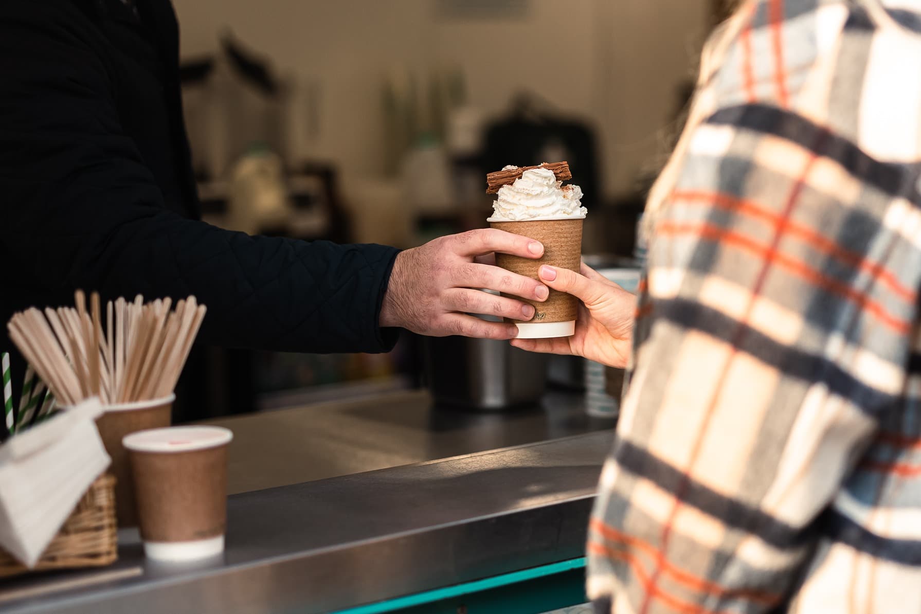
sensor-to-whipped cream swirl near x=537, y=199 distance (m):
1.28
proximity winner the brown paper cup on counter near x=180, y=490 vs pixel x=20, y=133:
brown paper cup on counter near x=180, y=490
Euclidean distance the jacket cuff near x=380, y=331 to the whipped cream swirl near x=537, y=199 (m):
0.21
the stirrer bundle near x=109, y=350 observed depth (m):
1.08
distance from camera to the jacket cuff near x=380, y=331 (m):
1.39
